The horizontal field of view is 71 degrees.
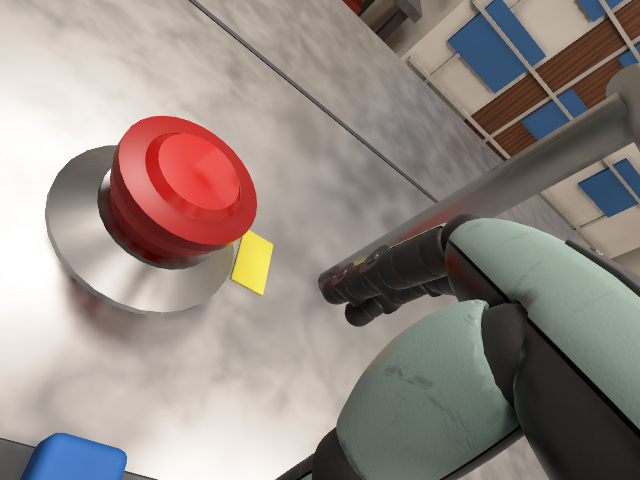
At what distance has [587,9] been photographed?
5.660ft

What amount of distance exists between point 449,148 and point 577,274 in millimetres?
1051

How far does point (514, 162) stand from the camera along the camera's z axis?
38.3 centimetres

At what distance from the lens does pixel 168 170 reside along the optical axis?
334 millimetres

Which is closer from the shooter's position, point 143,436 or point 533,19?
point 143,436

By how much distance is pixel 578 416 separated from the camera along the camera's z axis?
0.184 feet

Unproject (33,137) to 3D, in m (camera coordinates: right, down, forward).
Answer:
(-0.241, -0.086, 0.380)

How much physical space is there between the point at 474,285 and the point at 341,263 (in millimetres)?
428

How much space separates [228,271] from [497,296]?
381 mm

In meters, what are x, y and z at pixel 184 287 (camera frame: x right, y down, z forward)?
(-0.117, 0.041, 0.389)

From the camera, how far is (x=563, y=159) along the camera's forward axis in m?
0.357

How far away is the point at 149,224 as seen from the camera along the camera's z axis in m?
0.322

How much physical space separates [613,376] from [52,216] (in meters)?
0.384

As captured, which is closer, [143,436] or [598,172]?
[143,436]

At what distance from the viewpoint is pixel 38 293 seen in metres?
0.327

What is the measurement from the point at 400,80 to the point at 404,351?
3.494 feet

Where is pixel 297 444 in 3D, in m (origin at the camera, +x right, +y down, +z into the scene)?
(-0.021, 0.188, 0.415)

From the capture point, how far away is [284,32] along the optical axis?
0.773 meters

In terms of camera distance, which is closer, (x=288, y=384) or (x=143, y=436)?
(x=143, y=436)

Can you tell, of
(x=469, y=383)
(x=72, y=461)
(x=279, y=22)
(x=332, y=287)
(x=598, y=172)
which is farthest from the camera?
(x=598, y=172)

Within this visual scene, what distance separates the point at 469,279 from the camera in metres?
0.093

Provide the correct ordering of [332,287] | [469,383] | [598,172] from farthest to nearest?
[598,172], [332,287], [469,383]

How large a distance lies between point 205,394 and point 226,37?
49.9 cm
